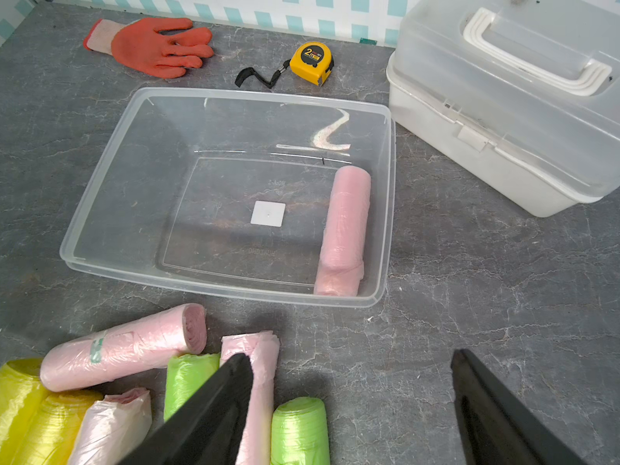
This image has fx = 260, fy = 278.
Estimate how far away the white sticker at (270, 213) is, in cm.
34.7
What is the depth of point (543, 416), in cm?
26.3
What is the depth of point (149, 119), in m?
0.315
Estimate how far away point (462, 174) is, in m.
0.355
